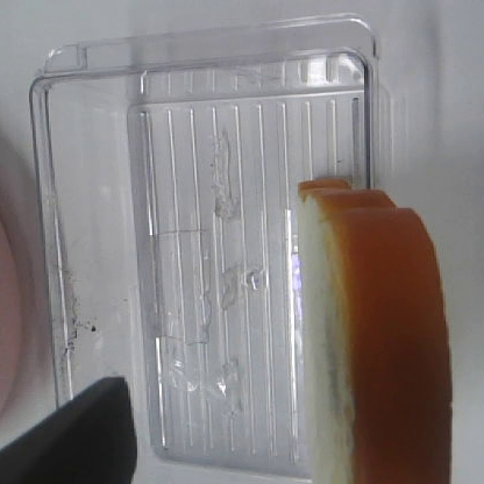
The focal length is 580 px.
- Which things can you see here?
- Bread, a clear plastic tray, part of a pink object, a dark gripper finger
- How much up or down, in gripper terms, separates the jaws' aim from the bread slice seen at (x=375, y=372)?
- up by 1.3 centimetres
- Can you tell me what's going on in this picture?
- Bread with a brown crust is close to the camera, over a clear ridged plastic container on a pale surface.
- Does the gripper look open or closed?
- Hard to tell; only one dark part shows
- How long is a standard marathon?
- About 42.2 kilometres
